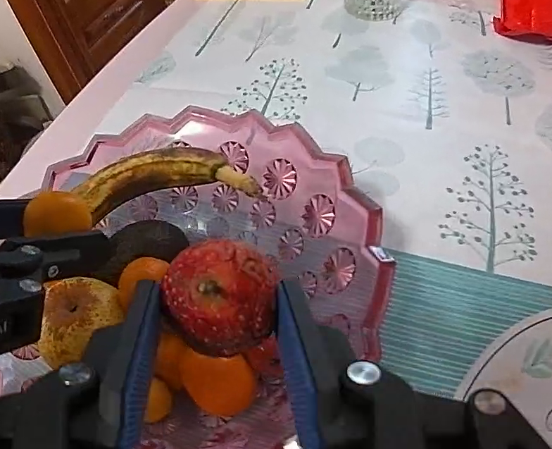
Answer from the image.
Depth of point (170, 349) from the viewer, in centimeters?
Estimated at 24.7 cm.

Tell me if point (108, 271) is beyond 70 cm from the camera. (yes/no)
No

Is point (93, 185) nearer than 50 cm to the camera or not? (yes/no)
Yes

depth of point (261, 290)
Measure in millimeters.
I'd estimate 114 mm.

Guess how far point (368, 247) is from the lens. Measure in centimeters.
It's roughly 24.5 cm from the lens.

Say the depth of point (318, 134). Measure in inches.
Close to 15.3 in.

